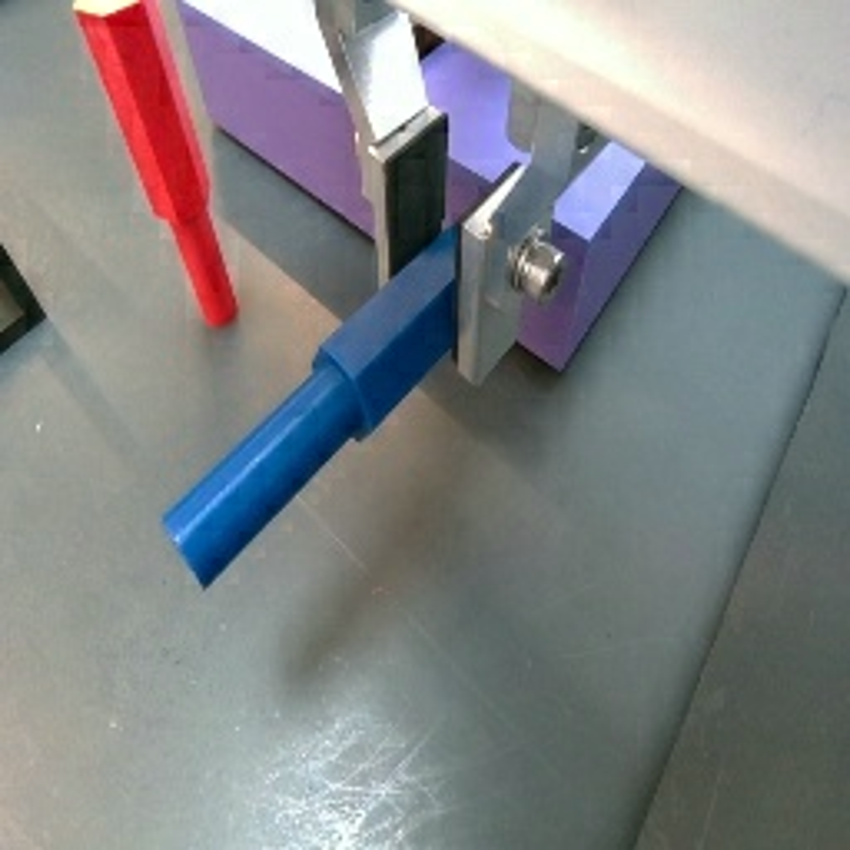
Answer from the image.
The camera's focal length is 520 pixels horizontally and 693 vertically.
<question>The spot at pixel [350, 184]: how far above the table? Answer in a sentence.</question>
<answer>It's 21 mm up.</answer>
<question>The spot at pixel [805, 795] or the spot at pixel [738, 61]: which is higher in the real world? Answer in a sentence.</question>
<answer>It's the spot at pixel [738, 61].</answer>
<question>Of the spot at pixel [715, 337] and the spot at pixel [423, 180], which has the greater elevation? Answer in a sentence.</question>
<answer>It's the spot at pixel [423, 180].</answer>
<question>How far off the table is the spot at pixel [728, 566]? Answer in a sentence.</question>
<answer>It's 0 mm up.</answer>
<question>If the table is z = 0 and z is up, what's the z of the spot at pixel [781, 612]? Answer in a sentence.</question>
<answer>It's 20 mm up.</answer>
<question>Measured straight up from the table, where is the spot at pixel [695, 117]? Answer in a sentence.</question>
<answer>Its height is 129 mm.</answer>
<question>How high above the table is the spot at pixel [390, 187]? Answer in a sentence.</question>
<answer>Its height is 79 mm.</answer>
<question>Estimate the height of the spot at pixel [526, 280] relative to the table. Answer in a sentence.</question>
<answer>Its height is 77 mm.</answer>
